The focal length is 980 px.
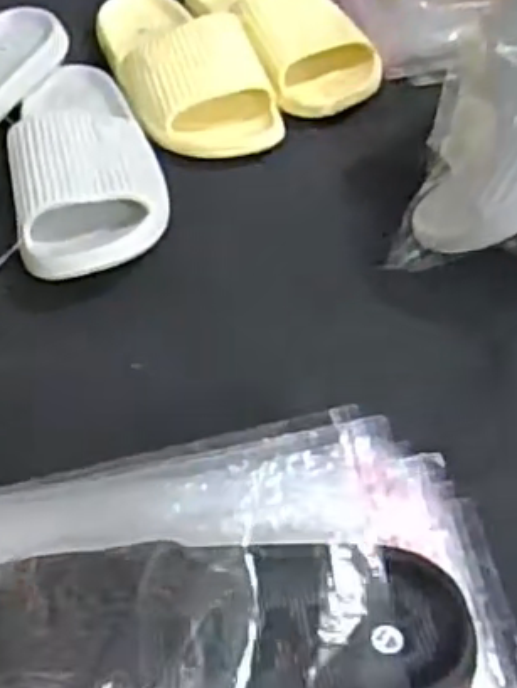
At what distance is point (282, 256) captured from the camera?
763 mm

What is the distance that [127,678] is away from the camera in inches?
14.39

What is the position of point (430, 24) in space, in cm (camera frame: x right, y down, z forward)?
(14.9, -28.0, 87.5)

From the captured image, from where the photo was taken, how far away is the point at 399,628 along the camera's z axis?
1.450 ft

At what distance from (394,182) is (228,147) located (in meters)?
0.13

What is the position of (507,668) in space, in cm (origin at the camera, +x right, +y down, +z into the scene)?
(11.9, 15.5, 47.4)

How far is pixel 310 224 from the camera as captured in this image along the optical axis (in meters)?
0.77

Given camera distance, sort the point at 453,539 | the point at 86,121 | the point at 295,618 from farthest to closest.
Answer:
the point at 86,121, the point at 453,539, the point at 295,618

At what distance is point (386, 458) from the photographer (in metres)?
0.50

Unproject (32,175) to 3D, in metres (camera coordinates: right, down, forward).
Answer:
(-0.158, -0.118, 0.676)

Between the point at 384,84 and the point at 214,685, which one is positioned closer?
the point at 214,685

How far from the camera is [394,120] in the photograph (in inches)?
31.39

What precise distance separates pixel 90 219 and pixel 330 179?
208 mm

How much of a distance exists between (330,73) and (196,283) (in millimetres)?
207

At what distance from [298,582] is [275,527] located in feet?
0.16

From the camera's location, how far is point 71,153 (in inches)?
26.95

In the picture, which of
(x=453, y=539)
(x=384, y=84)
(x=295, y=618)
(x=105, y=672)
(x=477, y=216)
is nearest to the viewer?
(x=105, y=672)

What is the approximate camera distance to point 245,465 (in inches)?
19.32

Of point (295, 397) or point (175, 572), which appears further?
point (295, 397)

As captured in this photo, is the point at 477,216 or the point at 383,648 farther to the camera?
the point at 477,216

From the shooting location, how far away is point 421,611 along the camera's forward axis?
1.456 feet

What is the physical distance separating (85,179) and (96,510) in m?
0.28

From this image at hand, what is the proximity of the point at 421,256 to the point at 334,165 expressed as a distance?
14.7 cm
